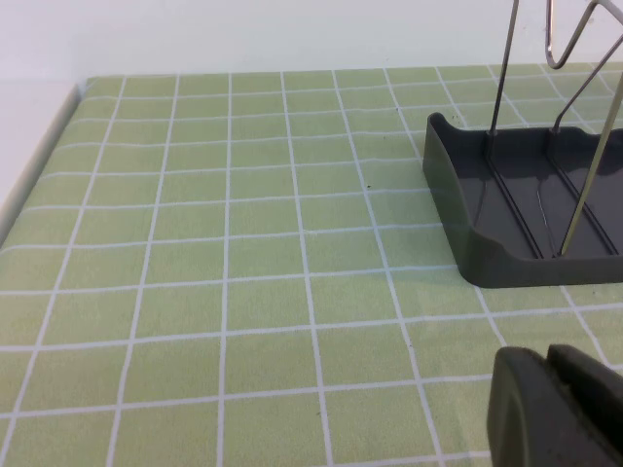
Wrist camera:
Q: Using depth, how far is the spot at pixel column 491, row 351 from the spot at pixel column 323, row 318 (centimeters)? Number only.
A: 9.1
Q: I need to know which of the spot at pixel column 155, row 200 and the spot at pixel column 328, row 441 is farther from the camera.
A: spot at pixel column 155, row 200
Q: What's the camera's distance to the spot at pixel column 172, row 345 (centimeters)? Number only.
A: 31.7
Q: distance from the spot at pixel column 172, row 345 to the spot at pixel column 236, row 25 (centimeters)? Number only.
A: 33.8
